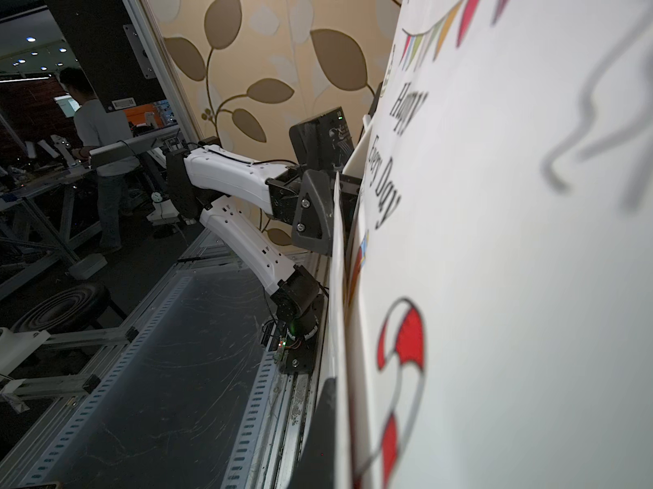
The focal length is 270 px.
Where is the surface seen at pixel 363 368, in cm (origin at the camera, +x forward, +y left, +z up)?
(8.4, -1.2, -3.5)

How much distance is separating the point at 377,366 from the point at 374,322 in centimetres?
1.2

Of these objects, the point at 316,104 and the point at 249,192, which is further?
the point at 316,104

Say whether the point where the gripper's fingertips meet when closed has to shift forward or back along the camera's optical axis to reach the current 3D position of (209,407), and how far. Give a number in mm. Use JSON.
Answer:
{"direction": "forward", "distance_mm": 448}

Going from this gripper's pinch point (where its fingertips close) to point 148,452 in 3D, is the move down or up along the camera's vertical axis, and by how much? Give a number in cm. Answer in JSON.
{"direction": "down", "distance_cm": 28.9}

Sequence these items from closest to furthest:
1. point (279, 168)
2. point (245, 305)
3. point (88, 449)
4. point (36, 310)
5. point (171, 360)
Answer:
1. point (279, 168)
2. point (88, 449)
3. point (171, 360)
4. point (245, 305)
5. point (36, 310)

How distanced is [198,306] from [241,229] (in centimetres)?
38.6

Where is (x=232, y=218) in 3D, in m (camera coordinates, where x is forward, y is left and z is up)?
(0.522, 0.173, 0.046)

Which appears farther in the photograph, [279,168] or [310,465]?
[279,168]

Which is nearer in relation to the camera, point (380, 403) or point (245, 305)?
point (380, 403)

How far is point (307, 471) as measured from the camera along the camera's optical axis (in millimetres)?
65

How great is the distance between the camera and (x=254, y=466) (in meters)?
0.441

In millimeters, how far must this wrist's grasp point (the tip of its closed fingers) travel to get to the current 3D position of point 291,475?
427

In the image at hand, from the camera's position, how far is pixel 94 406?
0.615m

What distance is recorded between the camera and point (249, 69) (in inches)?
26.11

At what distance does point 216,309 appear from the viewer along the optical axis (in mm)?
769

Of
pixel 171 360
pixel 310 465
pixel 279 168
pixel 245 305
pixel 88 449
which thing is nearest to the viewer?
pixel 310 465

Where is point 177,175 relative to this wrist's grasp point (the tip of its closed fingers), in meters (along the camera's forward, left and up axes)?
(0.354, 0.242, 0.152)

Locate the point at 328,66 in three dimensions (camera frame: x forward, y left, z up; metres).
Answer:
(0.635, -0.006, 0.389)

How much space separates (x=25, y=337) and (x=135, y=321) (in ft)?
0.905

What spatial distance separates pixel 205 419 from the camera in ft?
1.722

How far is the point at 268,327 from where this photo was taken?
0.667 m

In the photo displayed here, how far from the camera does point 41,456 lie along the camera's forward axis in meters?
0.554

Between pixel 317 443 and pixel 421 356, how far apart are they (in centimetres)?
3.4

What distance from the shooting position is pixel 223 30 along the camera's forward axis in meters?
0.629

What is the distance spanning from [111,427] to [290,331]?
37.5 centimetres

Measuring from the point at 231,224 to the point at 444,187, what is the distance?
0.505 meters
